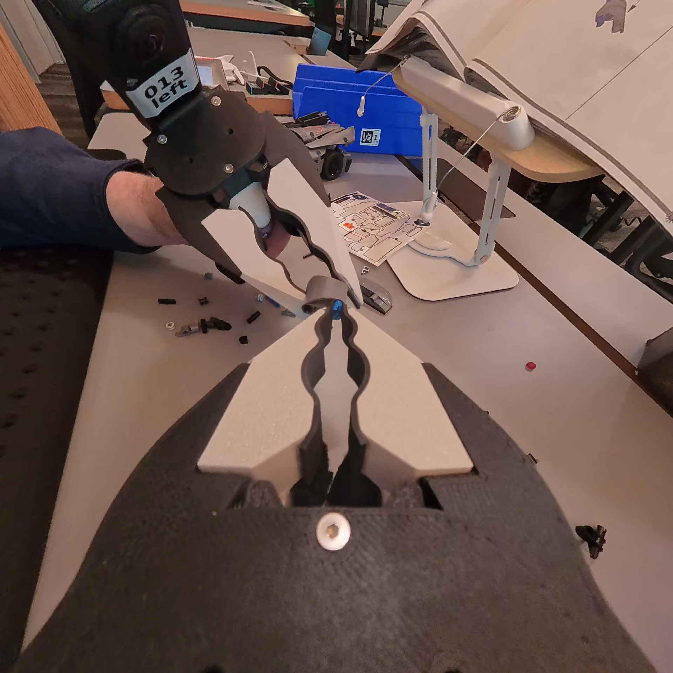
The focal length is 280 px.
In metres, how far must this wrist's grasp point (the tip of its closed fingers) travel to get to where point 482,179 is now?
0.62

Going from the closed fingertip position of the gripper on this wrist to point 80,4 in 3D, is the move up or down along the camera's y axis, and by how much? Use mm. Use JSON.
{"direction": "up", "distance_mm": 98}

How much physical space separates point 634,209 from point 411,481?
250.5 cm

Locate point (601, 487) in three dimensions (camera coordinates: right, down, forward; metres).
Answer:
(0.209, 0.119, 0.222)

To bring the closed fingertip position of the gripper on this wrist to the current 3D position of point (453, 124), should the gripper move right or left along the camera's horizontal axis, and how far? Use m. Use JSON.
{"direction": "right", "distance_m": 0.116}

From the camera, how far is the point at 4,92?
1.711ft

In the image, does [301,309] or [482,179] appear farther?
[482,179]

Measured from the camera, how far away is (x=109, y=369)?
0.801 ft

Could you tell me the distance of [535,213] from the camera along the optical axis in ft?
1.69

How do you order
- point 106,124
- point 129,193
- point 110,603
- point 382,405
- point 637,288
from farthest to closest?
point 106,124 → point 637,288 → point 129,193 → point 382,405 → point 110,603

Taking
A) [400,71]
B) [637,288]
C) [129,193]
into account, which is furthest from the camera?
[637,288]

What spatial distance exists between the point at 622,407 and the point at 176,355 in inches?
16.70

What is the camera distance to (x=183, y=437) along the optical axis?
0.230ft

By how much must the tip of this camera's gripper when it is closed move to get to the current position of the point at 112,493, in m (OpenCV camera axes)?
(-0.151, 0.120, 0.037)

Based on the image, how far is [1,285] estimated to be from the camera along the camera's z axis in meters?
0.26

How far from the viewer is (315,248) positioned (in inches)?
6.98

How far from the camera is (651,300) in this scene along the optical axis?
1.261ft

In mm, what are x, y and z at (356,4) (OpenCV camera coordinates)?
(93, -1555, 1324)

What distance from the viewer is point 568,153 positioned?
19.8cm

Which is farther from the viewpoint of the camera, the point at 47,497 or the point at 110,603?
the point at 47,497

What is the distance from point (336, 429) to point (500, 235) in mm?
421

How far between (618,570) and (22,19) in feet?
18.40

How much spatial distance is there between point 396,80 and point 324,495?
0.47m

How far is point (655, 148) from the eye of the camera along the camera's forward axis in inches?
6.56

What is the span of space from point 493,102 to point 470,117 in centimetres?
2.9

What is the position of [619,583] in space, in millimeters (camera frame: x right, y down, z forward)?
(185, 161, 185)
